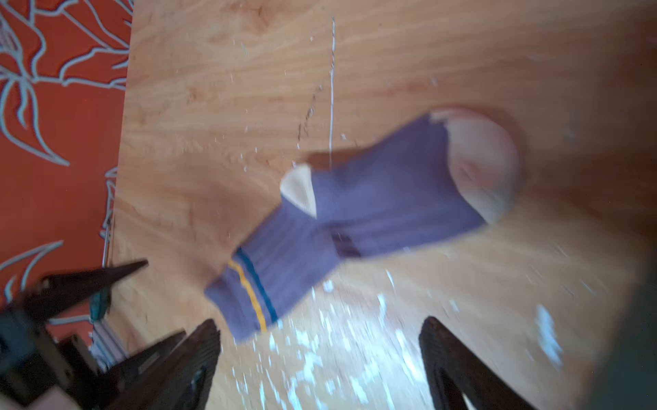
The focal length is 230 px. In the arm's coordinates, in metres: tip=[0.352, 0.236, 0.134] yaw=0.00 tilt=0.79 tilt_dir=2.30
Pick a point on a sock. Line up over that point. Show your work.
Sock: at (429, 185)
Spot straight below the gripper: (395, 274)
Offset right in the picture ≈ 0.031 m
Offset up in the picture ≈ 0.065 m
Picture right, in the arm's axes = (cos(yaw), sin(yaw)) = (cos(0.00), sin(0.00)) = (1.000, 0.000)
Picture up, in the arm's axes = (-sin(yaw), cos(yaw)) = (0.000, 1.000)
Move = offset right · picture right + offset up · picture up = 0.031 · (1.000, 0.000) + 0.065 · (0.000, 1.000) = (0.031, 0.065) m
Target = tip + move = (0.352, 0.236) + (0.031, 0.065) = (0.383, 0.301) m
Distance to move = √(0.031² + 0.065²) = 0.072 m
Lined up to begin with (within 0.02 m)? 0.072 ≥ 0.02, so no
